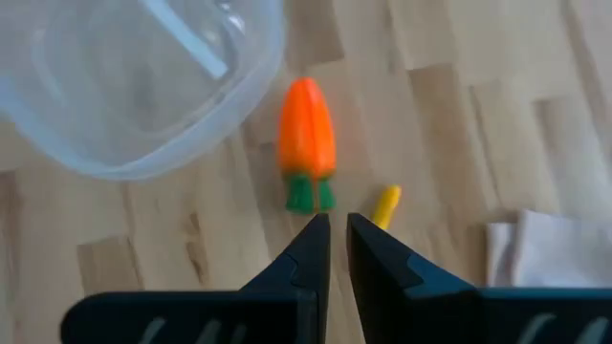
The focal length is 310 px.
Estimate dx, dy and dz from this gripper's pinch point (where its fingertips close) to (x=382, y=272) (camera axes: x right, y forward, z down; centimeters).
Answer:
(0.5, -4.2, 0.3)

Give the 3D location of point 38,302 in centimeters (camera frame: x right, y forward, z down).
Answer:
(-19.1, 21.6, 9.0)

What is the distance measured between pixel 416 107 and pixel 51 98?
0.271 meters

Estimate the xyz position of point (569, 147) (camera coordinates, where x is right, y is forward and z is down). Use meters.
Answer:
(0.202, 0.240, -0.021)

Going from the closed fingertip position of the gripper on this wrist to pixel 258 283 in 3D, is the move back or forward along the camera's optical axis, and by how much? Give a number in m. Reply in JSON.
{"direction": "back", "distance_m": 0.048}

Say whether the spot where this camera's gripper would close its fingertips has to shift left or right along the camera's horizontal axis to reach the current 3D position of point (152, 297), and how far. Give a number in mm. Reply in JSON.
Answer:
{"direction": "left", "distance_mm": 29}

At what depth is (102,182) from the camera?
0.729 ft

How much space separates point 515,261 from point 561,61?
0.163 meters

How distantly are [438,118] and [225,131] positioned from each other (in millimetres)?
162

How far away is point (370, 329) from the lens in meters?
0.079

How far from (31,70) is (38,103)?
0.084 feet

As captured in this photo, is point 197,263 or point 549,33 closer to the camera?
point 197,263

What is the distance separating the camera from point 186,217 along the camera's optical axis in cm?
22.3

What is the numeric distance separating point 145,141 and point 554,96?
0.315m

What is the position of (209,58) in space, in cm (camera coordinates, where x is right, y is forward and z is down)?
(-7.5, 23.0, -8.6)

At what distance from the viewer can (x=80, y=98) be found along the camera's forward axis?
224 millimetres

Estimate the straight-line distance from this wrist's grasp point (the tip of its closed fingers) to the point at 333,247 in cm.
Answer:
12.5

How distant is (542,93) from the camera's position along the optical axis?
24.3 cm

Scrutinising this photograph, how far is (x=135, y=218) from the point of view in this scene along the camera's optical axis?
0.728 feet

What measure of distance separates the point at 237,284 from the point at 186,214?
0.204 feet

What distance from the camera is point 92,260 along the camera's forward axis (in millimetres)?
219

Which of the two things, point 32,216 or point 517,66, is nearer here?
point 32,216

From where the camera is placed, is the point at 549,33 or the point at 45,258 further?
the point at 549,33

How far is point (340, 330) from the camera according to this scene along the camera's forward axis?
226 mm

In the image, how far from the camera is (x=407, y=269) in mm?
66
